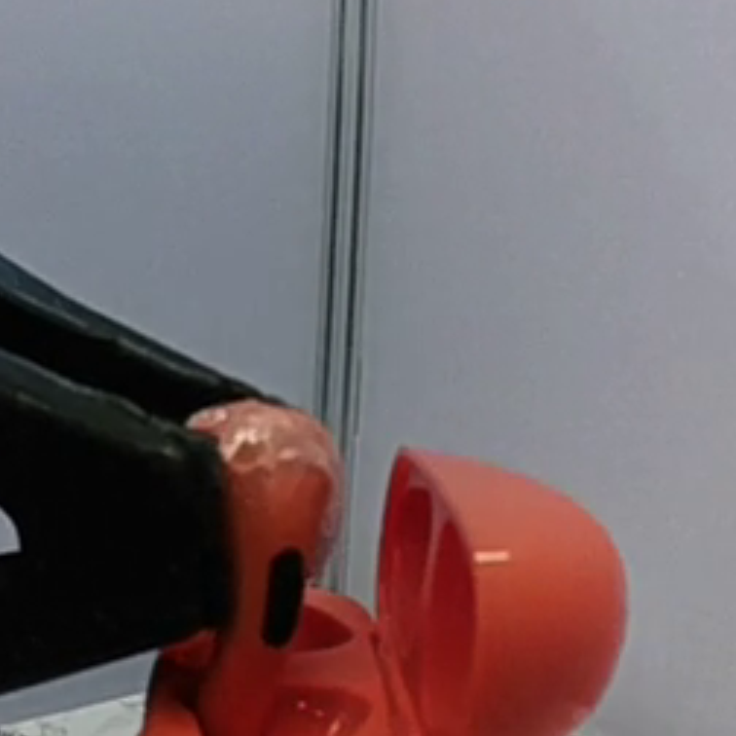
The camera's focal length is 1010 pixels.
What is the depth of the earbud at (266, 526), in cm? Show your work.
Physical size ≈ 2.5 cm
Endpoints: (264, 404), (271, 722)
Apparent size = √((271 - 264)² + (722 - 404)²) = 318 px
Depth = focal length · physical size / apparent size = 1010 · 2.5 / 318 = 7.9 cm
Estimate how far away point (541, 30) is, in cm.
79.2
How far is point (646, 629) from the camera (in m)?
0.71
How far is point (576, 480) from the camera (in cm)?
77.0
